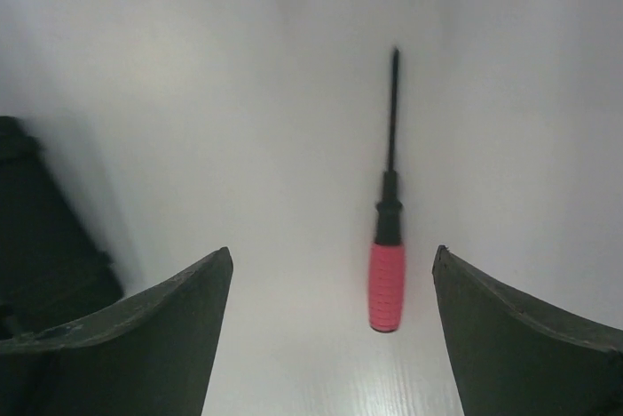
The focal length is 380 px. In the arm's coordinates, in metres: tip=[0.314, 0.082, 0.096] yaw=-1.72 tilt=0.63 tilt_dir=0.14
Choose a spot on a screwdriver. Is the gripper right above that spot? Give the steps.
Screwdriver: pixel (386, 252)
Where the gripper would land: (362, 199)
Offset right in the image ≈ 0.017 m
Offset up in the image ≈ -0.029 m
Image right, in the arm's axes = (cos(yaw), sin(yaw)) = (cos(-1.72), sin(-1.72)) = (-0.149, -0.989)
Image up, in the arm's axes = (-sin(yaw), cos(yaw)) = (0.989, -0.149)
Move = offset right × image right + offset up × image up = 0.017 × (-0.149, -0.989) + (-0.029) × (0.989, -0.149) = (-0.031, -0.012) m
Goal = tip + move = (0.314, 0.082) + (-0.031, -0.012) = (0.283, 0.070) m
Distance to move = √((-0.031)² + (-0.012)²) = 0.033 m
Lined up (within 0.02 m)? 0.033 ≥ 0.02, so no
